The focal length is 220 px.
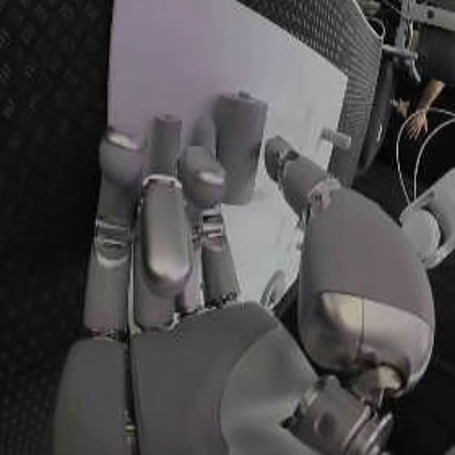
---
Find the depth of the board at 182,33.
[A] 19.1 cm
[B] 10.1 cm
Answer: B
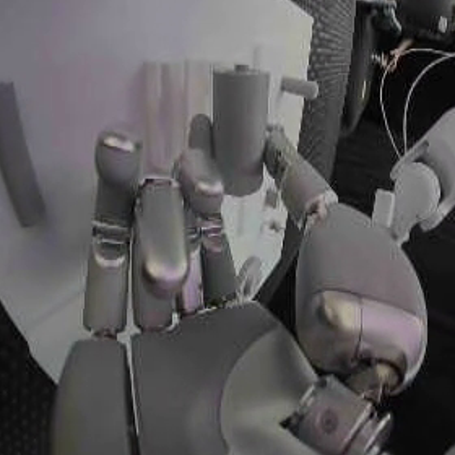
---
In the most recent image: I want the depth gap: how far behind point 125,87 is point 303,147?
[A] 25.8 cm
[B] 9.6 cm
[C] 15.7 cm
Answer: A
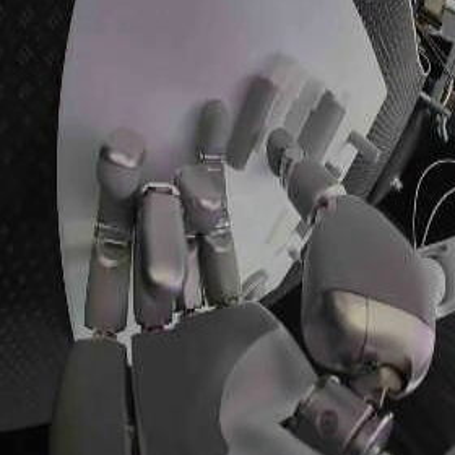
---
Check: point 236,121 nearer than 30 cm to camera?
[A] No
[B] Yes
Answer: B
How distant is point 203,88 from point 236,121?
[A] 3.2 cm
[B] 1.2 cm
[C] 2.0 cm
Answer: A
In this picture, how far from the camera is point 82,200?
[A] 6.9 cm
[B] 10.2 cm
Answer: B
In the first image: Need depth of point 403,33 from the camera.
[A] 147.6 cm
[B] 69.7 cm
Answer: B
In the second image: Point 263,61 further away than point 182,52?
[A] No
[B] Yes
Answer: B
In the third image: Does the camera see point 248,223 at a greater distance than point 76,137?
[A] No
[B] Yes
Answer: B
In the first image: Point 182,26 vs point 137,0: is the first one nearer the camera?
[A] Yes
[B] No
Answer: B
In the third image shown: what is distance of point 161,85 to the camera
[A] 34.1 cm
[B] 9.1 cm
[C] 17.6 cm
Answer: B
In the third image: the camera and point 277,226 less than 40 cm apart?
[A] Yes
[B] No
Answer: A
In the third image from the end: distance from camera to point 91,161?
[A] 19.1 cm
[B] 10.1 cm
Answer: B
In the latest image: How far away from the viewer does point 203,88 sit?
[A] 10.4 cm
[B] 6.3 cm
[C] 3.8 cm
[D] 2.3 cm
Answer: A
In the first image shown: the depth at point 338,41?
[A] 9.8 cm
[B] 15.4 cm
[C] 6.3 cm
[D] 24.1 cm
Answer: D
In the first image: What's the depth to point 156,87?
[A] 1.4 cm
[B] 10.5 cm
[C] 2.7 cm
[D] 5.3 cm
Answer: B
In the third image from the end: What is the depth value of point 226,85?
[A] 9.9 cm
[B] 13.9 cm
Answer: B
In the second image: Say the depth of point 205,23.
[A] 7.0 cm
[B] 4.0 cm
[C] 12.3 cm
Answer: C
